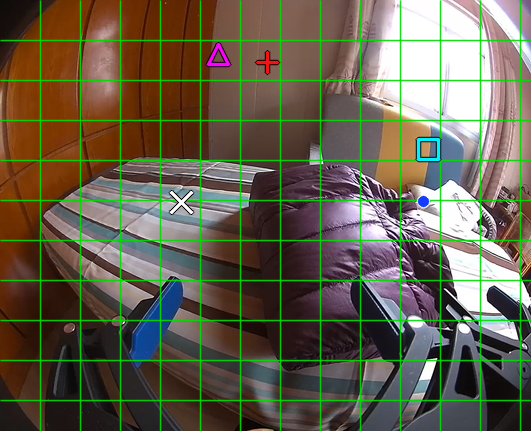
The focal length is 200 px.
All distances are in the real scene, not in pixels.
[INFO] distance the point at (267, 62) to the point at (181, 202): 53.0 inches
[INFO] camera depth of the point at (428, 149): 36.4 inches
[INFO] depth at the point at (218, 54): 46.2 inches
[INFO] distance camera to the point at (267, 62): 45.4 inches
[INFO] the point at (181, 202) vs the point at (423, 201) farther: The point at (423, 201)
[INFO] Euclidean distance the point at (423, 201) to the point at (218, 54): 67.3 inches
